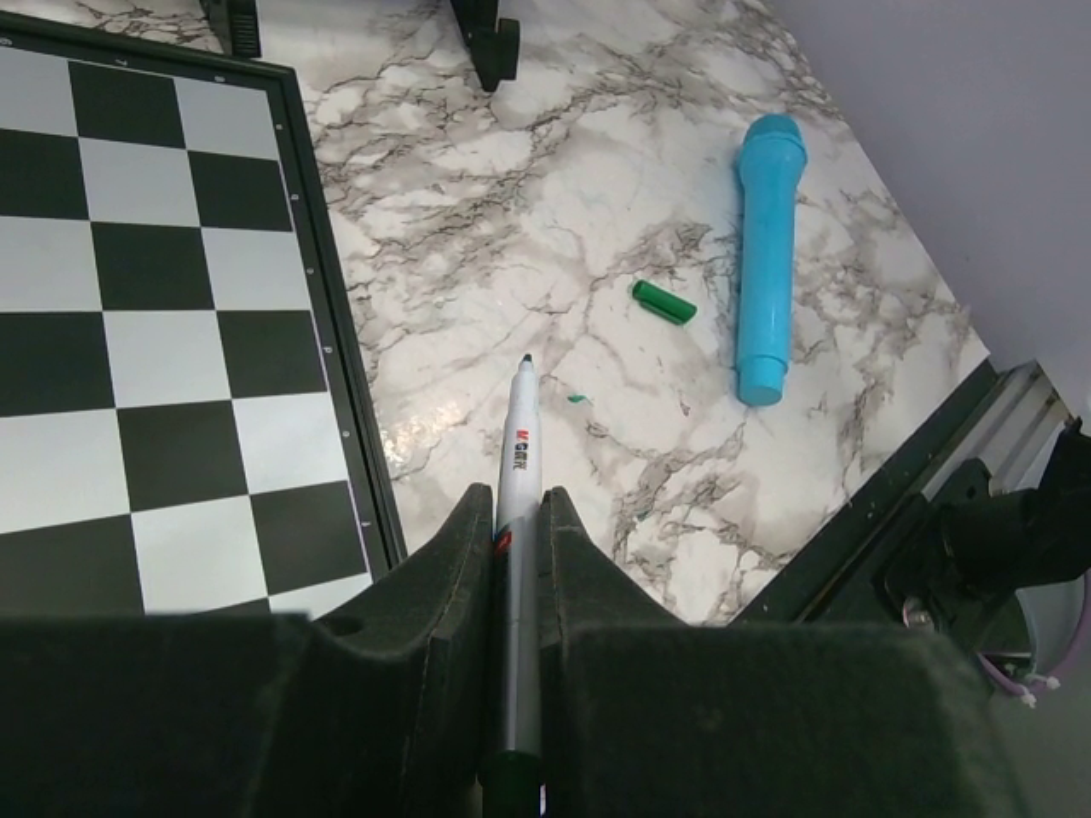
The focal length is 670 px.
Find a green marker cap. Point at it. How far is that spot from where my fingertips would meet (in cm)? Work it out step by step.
Where the fingertips would meet: at (521, 501), depth ~ 14.9 cm
Green marker cap: at (672, 307), depth ~ 40.1 cm
Ahead = object depth - fingertip depth = 40.1 - 14.9 = 25.2 cm
Right of the fingertips ~ 8.0 cm
Down from the fingertips ~ -8.5 cm
Distance = sqrt(ahead**2 + right**2 + down**2) = sqrt(25.2**2 + 8.0**2 + (-8.5)**2) = 27.8 cm
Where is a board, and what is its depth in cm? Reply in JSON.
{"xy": [191, 455], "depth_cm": 22.4}
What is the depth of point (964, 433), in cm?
55.9
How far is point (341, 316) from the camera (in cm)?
27.0
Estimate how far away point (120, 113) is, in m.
0.25
